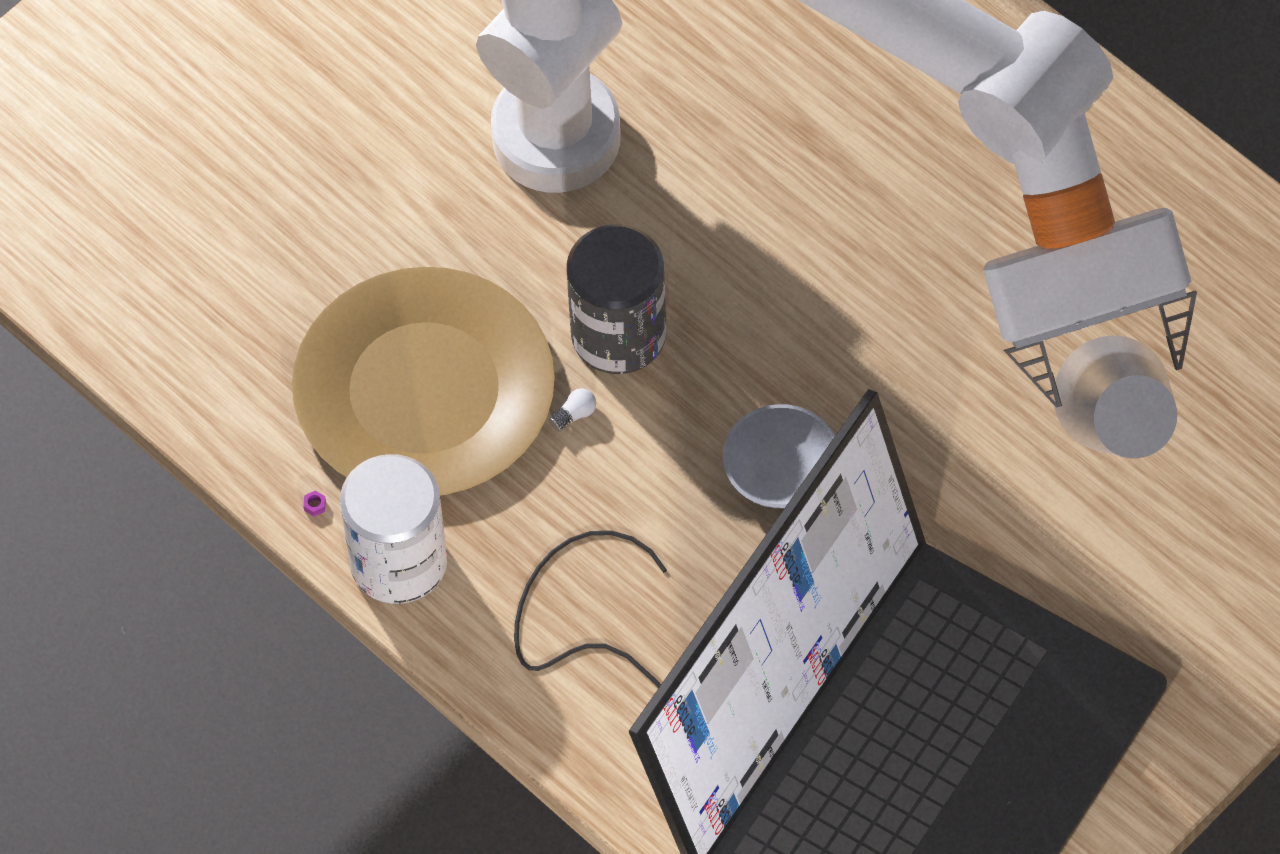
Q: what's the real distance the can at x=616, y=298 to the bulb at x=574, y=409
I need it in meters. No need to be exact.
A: Roughly 0.1 m in a straight line.
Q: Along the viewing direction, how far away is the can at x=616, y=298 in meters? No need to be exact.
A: Approximately 4.0 m.
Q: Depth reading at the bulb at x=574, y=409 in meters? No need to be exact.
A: Depth: 4.0 m.
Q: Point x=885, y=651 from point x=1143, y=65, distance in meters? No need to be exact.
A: ~1.1 m
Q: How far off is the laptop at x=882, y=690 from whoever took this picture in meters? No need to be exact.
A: The camera is 3.9 m from the laptop at x=882, y=690.
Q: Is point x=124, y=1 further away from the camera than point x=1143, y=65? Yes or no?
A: No
